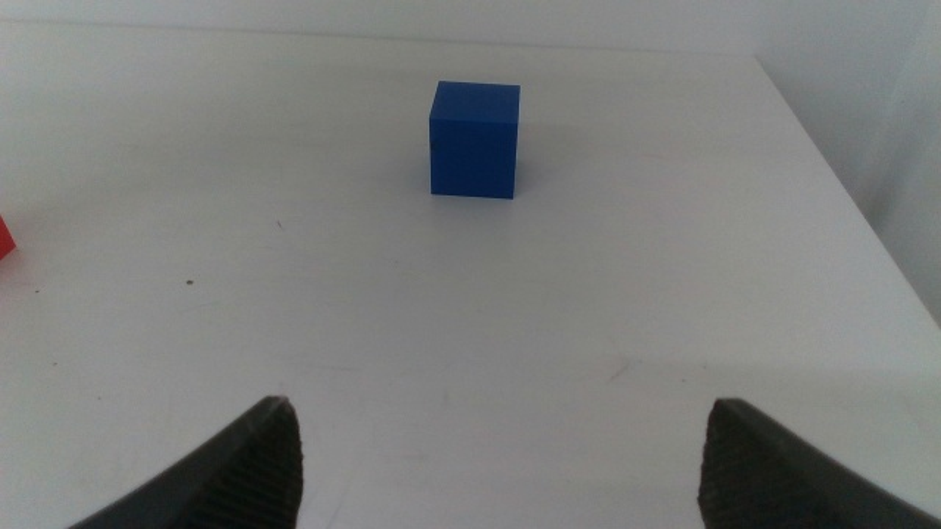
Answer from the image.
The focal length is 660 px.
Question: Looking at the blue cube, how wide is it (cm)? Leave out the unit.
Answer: 5.0

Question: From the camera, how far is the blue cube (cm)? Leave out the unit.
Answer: 38.4

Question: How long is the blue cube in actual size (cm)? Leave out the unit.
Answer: 7.4

